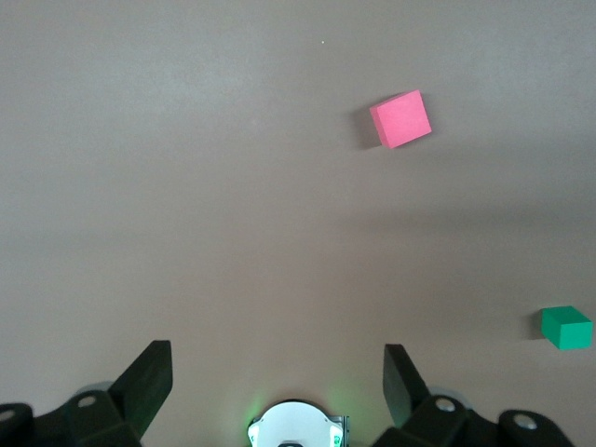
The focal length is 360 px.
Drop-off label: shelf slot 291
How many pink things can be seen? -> Just one
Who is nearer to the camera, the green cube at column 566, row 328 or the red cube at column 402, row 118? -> the red cube
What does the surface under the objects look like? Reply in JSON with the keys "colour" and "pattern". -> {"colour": "greyish beige", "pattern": "plain"}
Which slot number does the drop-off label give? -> Slot 291
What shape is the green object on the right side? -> A cube
